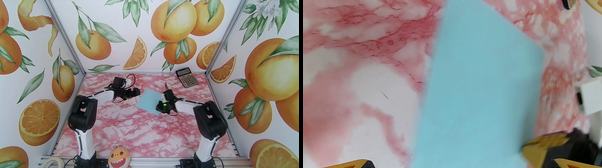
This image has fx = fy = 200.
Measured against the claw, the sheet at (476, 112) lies right.
